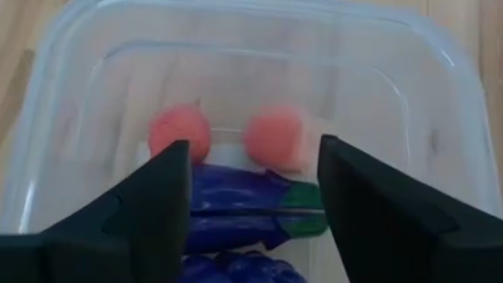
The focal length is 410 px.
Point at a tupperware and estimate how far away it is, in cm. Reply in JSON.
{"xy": [181, 29], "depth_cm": 12.4}
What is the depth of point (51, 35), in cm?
10.5
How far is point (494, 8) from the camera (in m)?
0.23
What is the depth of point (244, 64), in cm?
20.0
